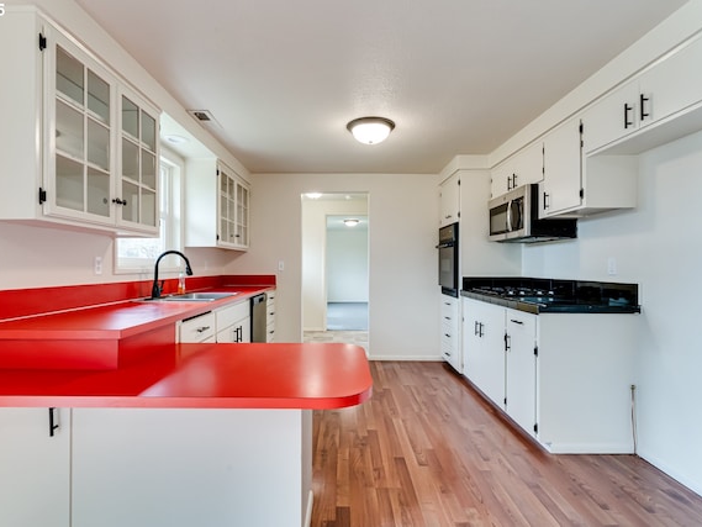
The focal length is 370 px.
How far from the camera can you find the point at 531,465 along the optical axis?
2.21m

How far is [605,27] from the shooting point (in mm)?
1859

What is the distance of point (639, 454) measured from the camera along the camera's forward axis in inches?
91.6

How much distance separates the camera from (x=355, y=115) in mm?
2888

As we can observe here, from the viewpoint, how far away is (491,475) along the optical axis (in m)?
2.11

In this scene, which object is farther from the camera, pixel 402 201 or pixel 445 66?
pixel 402 201

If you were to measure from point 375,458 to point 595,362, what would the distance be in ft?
5.00

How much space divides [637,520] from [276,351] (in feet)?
6.13

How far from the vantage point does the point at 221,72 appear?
2.24m

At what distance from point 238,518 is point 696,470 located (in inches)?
92.4

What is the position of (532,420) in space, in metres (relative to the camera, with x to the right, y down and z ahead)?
(1.21, 1.04, 2.47)

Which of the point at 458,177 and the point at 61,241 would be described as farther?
the point at 458,177

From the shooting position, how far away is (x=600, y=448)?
2.35 metres

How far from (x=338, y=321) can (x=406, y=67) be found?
19.6 ft

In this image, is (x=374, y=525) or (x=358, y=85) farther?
(x=358, y=85)

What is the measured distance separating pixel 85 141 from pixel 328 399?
156 centimetres

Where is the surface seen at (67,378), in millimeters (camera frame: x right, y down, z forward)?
(-913, 369, 1158)

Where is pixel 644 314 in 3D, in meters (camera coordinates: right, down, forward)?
(1.83, 0.32, 2.33)

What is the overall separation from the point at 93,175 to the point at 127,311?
696 mm

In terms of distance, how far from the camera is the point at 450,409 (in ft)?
10.1

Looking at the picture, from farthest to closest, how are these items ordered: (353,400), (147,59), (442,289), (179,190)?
(442,289), (179,190), (147,59), (353,400)

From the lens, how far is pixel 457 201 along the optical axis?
4.05 meters

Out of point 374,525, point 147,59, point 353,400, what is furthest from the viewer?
point 147,59
